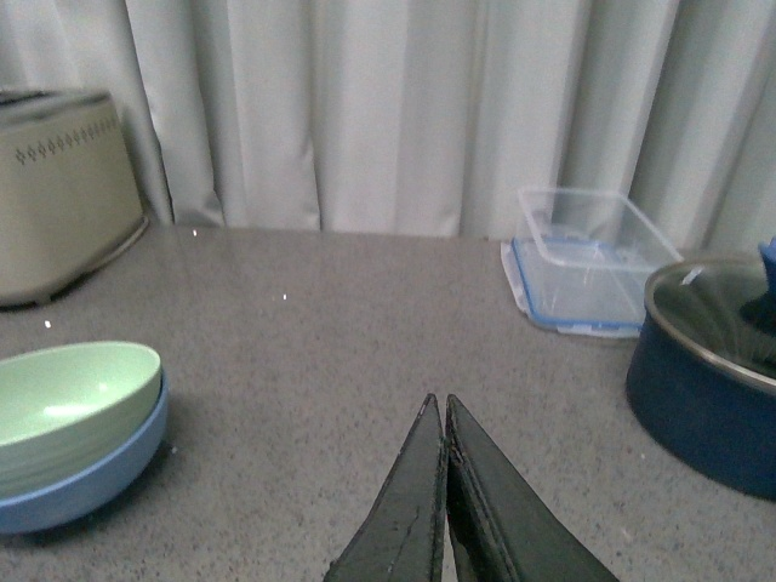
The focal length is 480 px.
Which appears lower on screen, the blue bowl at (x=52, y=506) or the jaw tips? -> The blue bowl at (x=52, y=506)
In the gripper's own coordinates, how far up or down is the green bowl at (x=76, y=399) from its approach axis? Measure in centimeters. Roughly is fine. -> 16 cm down
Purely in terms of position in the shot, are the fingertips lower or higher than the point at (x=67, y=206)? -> Lower
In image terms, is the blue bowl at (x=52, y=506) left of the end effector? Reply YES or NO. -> YES
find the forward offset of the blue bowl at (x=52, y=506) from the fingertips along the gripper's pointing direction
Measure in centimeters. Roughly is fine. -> Around 9 cm
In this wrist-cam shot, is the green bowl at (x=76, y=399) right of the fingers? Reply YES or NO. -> NO
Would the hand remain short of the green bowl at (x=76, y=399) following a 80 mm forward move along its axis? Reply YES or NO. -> YES
